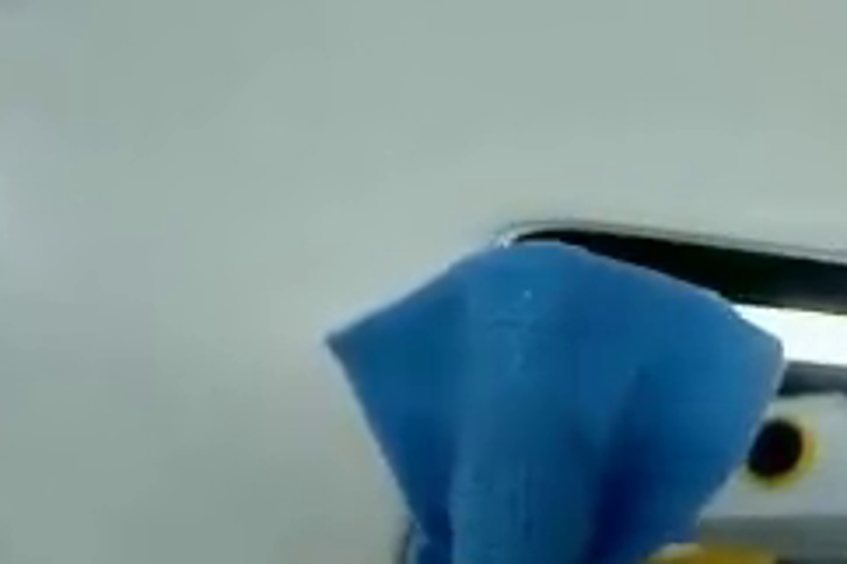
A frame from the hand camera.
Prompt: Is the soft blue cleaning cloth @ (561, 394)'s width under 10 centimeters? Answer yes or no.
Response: Yes

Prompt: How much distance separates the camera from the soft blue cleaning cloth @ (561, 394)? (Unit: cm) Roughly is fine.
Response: ~10 centimeters

